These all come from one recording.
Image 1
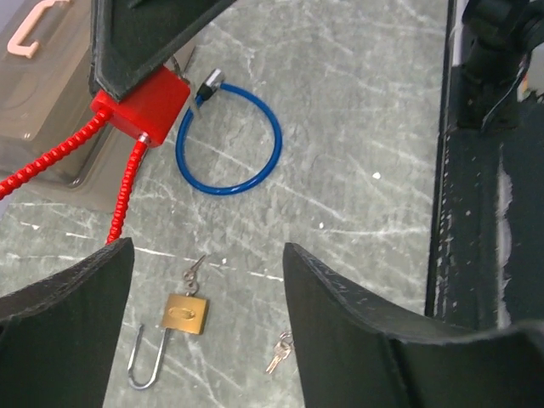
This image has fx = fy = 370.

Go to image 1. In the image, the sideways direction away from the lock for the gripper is right.
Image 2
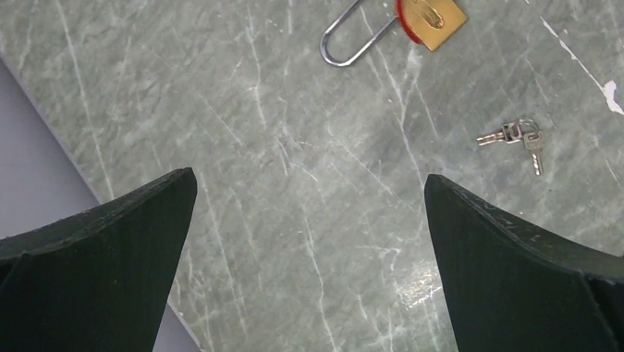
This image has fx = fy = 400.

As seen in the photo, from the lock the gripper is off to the left.
